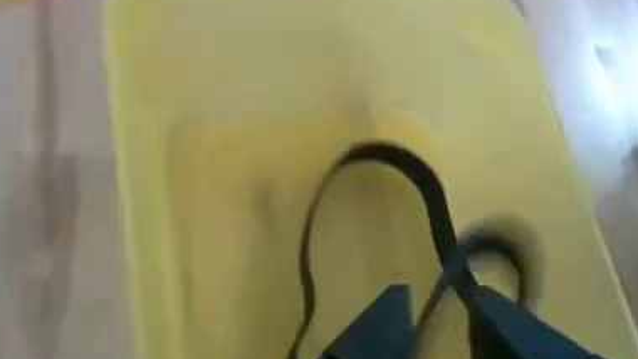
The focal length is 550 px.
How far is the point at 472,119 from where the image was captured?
19.8cm

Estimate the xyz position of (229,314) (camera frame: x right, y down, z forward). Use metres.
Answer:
(-0.029, 0.045, 0.185)

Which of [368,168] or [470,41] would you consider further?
[368,168]

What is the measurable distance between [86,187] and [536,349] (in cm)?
16.6

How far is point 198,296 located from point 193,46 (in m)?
0.080

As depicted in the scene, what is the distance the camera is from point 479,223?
19.4 centimetres

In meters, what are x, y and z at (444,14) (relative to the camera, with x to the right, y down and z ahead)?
(0.043, -0.056, 0.186)

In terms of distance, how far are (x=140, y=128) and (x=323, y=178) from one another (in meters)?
0.069

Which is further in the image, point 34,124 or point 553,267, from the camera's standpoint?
point 34,124

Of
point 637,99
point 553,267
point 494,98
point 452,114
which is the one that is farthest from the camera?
point 637,99

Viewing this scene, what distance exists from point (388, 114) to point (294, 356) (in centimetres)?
10.2

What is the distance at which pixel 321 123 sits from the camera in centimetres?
22.0

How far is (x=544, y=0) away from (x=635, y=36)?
0.057 meters

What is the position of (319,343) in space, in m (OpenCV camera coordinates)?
(0.001, 0.056, 0.185)

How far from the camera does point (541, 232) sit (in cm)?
16.9

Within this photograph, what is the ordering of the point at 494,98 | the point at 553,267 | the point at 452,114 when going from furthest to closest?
the point at 452,114, the point at 494,98, the point at 553,267

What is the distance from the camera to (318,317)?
0.188 metres

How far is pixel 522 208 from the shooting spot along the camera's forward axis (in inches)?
6.93

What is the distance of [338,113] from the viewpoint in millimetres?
221

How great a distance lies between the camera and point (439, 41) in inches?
7.65

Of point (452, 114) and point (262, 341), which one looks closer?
point (262, 341)

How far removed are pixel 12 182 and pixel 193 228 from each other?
58 millimetres

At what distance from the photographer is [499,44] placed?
7.23 inches
